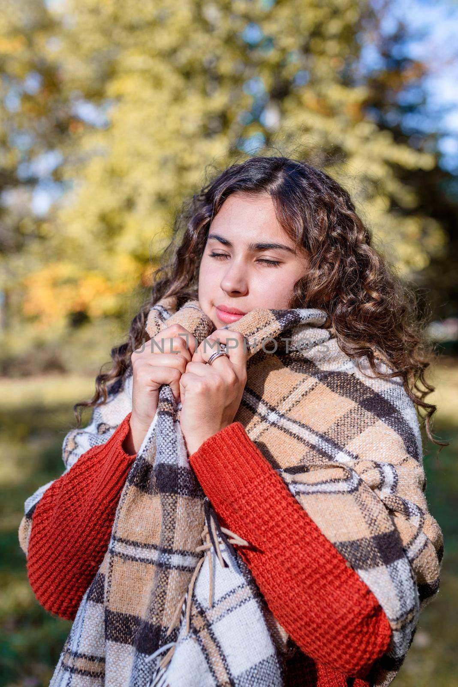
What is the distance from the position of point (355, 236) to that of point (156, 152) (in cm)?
817

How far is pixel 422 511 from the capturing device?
1296 mm

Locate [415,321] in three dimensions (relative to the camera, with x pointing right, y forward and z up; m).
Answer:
(0.73, 2.11, 0.09)

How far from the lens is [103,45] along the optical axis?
1210cm

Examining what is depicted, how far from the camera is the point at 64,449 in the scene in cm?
177

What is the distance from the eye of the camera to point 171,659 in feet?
4.00

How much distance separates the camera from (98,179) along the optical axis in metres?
10.2

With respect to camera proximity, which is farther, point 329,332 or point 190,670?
point 329,332

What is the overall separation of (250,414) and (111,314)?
1160 cm

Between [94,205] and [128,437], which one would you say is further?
[94,205]

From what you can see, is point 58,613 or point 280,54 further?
point 280,54

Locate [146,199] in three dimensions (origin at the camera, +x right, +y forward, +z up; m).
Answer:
(-1.49, 9.64, 2.58)

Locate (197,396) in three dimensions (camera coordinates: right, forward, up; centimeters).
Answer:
(-8, 129, -13)

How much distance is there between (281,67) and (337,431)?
1064cm

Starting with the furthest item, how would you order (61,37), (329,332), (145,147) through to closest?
(61,37) > (145,147) > (329,332)

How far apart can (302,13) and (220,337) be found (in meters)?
10.4

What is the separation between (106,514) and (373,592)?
69 centimetres

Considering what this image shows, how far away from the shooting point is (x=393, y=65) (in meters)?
14.8

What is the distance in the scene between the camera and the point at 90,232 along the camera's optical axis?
1062 centimetres

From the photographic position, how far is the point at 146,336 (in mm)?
1899

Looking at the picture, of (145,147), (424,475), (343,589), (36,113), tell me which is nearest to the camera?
(343,589)

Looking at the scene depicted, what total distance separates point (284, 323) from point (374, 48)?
14.9 meters

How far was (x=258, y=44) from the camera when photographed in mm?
10188
